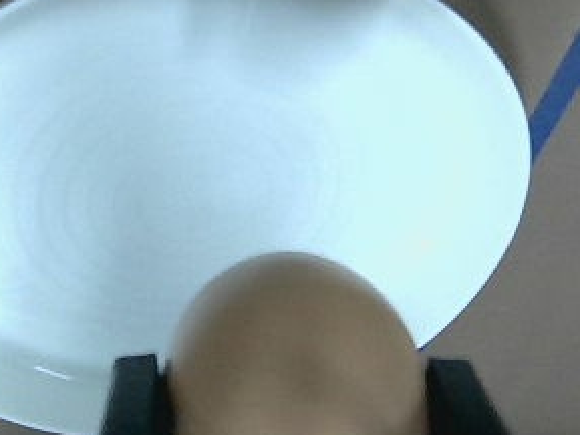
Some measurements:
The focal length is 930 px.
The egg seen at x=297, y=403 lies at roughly 0.130 m from the camera.
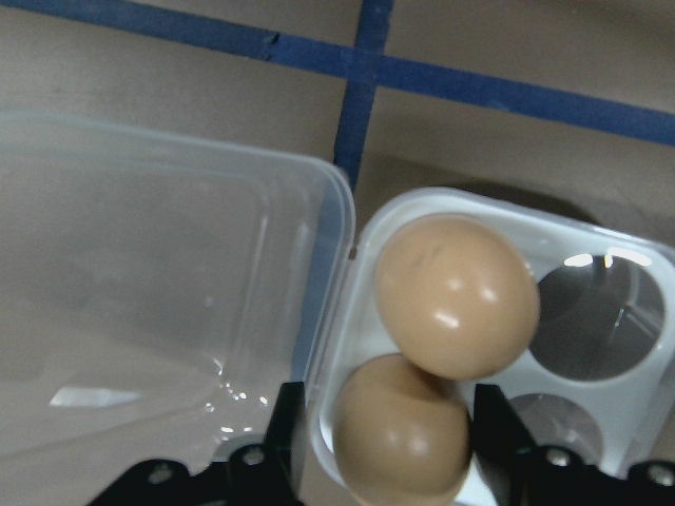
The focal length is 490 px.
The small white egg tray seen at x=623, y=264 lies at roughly 0.152 m from the camera.
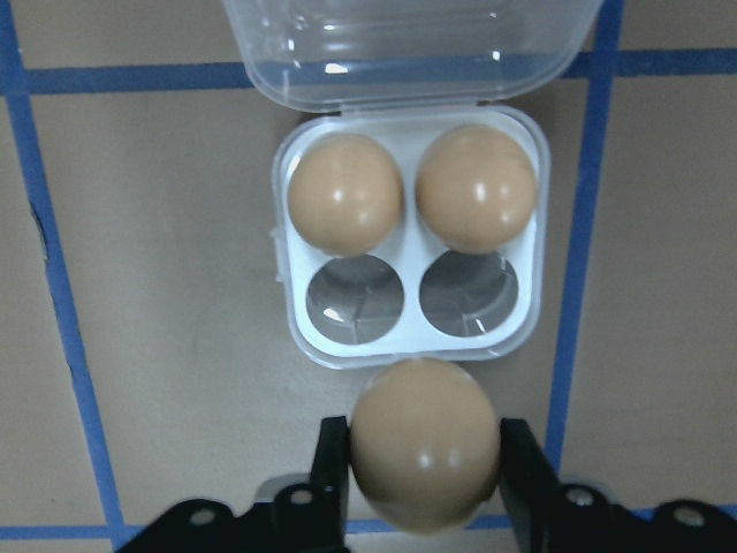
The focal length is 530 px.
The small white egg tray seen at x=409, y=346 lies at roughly 0.225 m from the camera.
